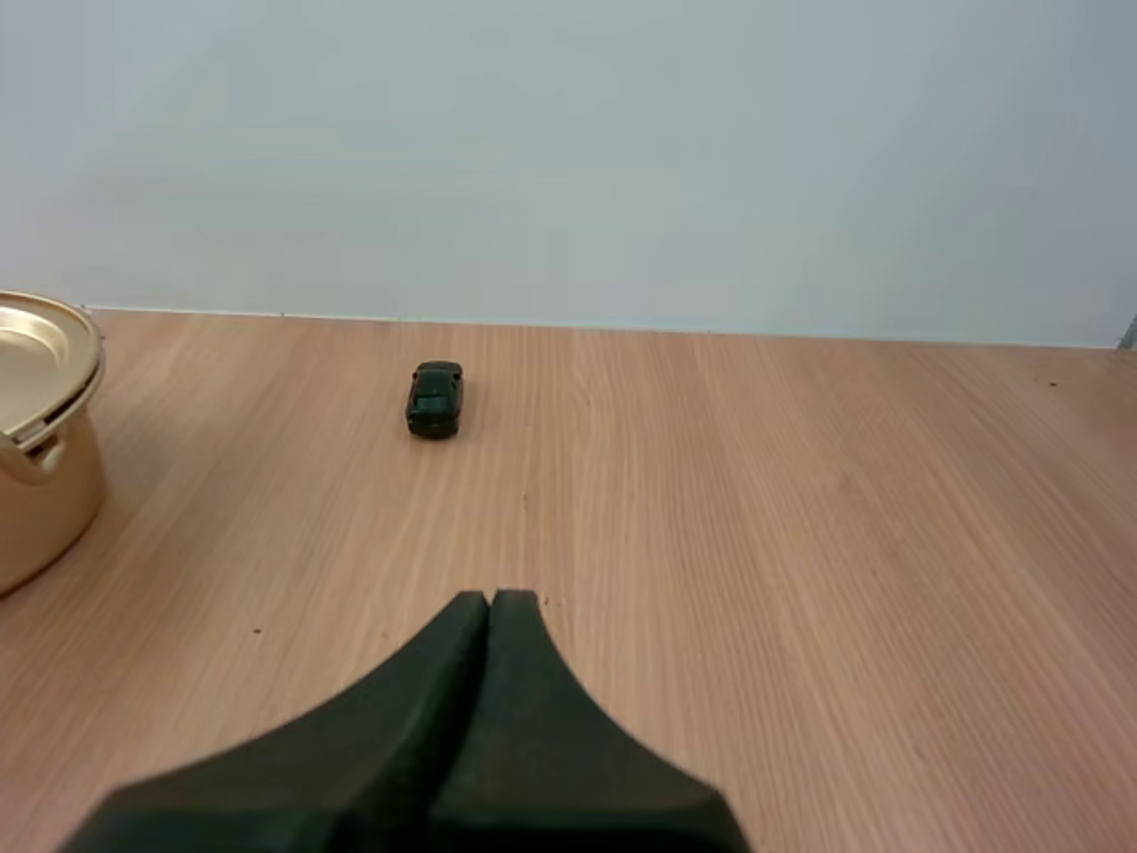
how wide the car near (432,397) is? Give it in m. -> 0.028
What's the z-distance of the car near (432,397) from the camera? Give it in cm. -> 36.8
